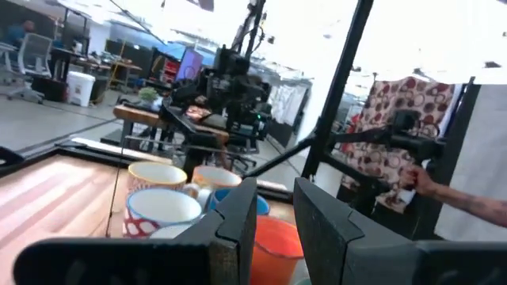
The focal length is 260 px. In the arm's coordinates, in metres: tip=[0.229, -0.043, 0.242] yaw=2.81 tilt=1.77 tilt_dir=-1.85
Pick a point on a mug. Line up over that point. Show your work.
Mug: at (161, 208)
Going straight down, the gripper lands: below the picture
Error right in the picture: about -0.093 m
Error up in the picture: about 0.177 m
Picture right, in the arm's axes = (cos(yaw), sin(yaw)) = (cos(2.81), sin(2.81)) = (-0.946, 0.326)
Picture up, in the arm's axes = (-sin(yaw), cos(yaw)) = (-0.326, -0.946)
Move = error right * picture right + error up * picture up = -0.093 * (-0.946, 0.326) + 0.177 * (-0.326, -0.946) = (0.030, -0.198) m
Goal = tip + move = (0.229, -0.043) + (0.030, -0.198) = (0.259, -0.241) m
Length of the move = sqrt(0.030^2 + (-0.198)^2) = 0.200 m
Lined up already (within 0.02 m)? 0.200 >= 0.02, so no
